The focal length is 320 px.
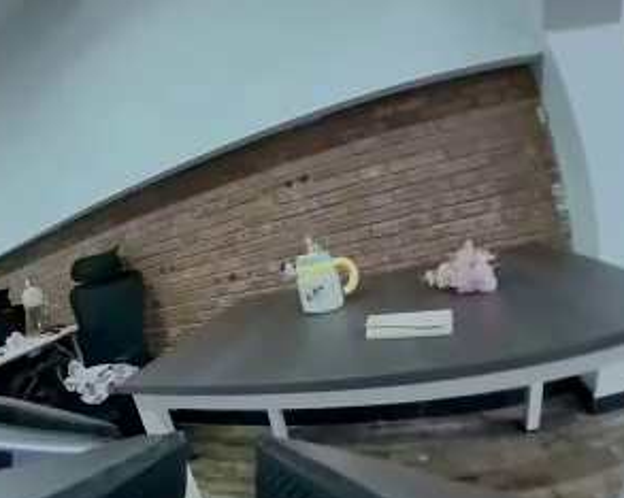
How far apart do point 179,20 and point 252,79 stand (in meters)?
0.506

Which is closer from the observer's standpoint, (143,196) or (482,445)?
(482,445)

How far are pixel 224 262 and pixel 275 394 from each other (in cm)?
105.9

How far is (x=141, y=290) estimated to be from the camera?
1482 millimetres

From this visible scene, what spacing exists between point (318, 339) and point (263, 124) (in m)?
0.940

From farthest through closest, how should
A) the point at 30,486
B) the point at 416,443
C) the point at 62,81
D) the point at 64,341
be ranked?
1. the point at 64,341
2. the point at 62,81
3. the point at 416,443
4. the point at 30,486

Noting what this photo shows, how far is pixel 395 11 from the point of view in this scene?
3.797 ft

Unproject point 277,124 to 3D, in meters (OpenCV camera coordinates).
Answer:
(-0.121, -0.505, 1.281)

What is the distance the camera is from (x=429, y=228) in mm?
1360

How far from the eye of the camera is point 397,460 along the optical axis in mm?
1198

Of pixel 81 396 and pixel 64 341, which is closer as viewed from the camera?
pixel 81 396

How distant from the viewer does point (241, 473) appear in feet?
3.929

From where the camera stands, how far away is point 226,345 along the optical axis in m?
0.779

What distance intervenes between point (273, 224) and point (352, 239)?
1.155ft

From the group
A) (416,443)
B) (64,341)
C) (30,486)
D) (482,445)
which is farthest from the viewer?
(64,341)

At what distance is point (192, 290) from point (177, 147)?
0.720 m

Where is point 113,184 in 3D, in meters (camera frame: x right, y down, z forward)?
(-0.991, -0.362, 1.431)

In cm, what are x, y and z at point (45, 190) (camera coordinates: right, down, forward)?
(-157.8, -41.0, 151.0)

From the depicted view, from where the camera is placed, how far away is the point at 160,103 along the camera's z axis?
1338 millimetres

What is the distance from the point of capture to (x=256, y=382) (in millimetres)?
548

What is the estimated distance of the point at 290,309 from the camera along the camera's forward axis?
3.348ft

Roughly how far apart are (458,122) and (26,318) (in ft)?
8.792

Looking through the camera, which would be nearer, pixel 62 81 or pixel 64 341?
pixel 62 81
